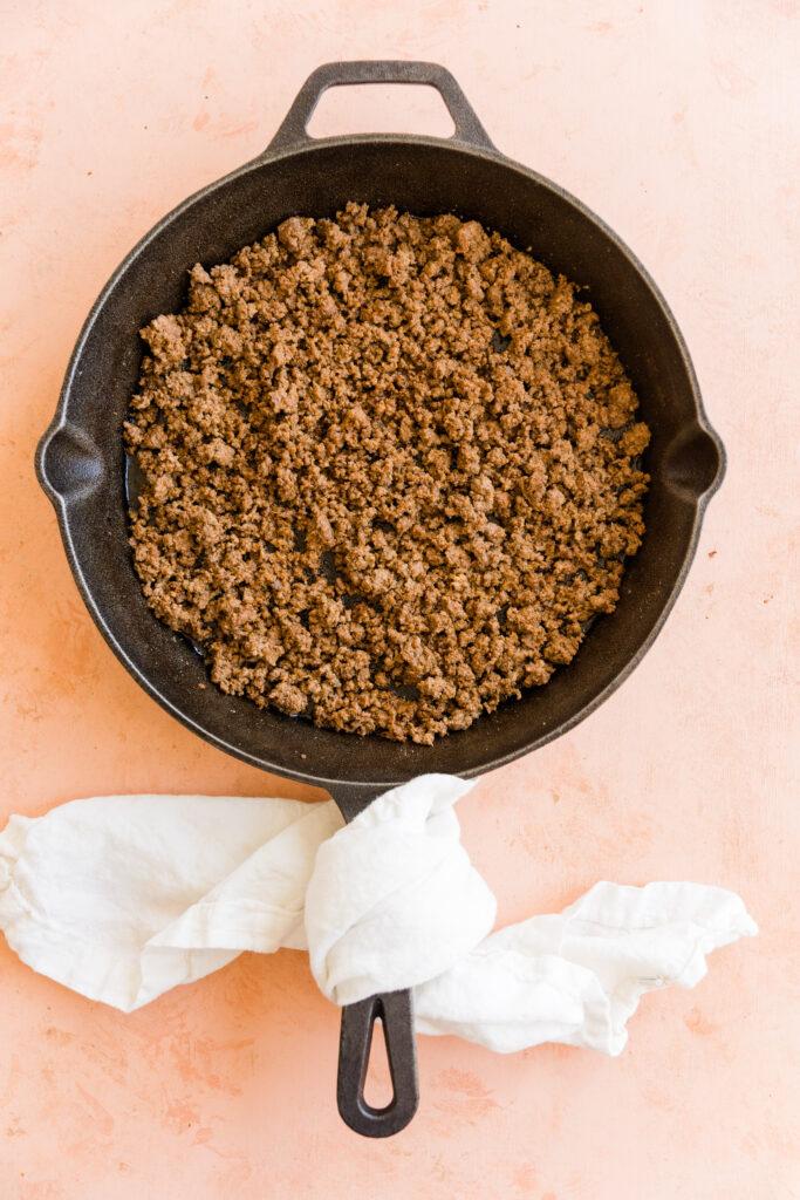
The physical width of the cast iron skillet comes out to 32.7cm.
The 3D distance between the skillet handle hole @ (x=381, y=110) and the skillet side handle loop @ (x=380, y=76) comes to 6.9cm.
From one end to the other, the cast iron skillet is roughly 50.6cm.
